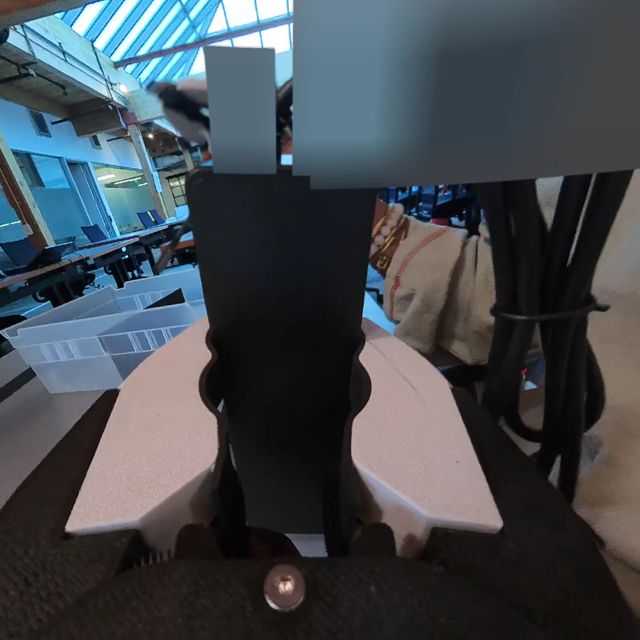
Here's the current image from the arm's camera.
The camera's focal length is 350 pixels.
measured depth of the canvas bag at pixel (430, 290):
34 cm.
further back: pixel (149, 435) or the black USB hub at pixel (284, 290):
The black USB hub at pixel (284, 290).
pixel (76, 382) depth estimate:
43 cm.
closer to camera (pixel (404, 199) vs pixel (24, 397)):
Pixel (24, 397).
pixel (514, 232) camera distance:
9 cm.
farther from camera (pixel (384, 384) vs pixel (619, 413)):
Pixel (619, 413).
